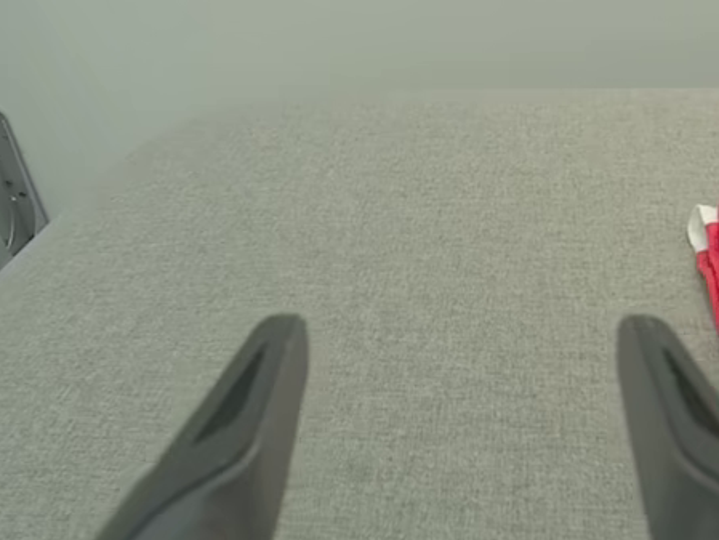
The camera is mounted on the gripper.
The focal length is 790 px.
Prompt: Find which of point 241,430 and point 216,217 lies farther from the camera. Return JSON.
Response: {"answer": "point 216,217"}

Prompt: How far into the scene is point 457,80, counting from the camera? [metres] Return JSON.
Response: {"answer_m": 0.797}

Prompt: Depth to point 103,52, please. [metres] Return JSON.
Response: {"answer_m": 0.863}

